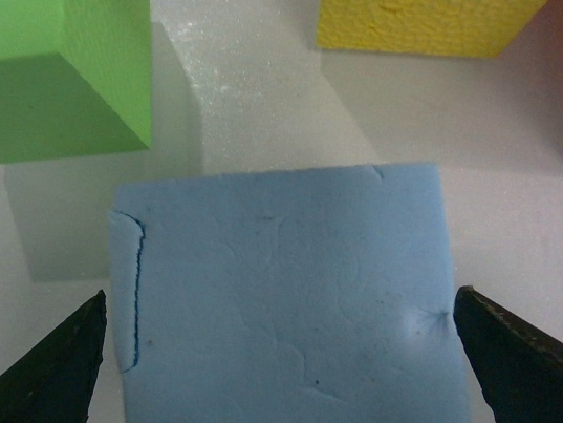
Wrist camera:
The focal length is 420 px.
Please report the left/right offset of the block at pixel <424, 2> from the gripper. Right: 0.049 metres
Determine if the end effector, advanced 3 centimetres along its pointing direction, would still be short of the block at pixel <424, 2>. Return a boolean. True
